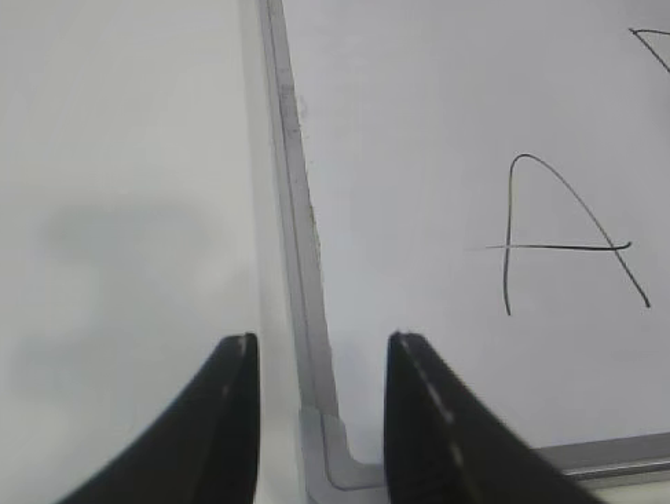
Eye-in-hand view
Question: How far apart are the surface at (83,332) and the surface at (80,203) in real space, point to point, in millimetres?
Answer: 89 millimetres

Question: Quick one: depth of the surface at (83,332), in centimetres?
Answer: 34.7 centimetres

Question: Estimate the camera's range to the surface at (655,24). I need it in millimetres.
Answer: 475 millimetres

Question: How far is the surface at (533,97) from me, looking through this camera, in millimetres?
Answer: 437 millimetres

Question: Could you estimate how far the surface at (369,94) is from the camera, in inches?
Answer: 17.4 inches

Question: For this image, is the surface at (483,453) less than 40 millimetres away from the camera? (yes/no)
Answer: no

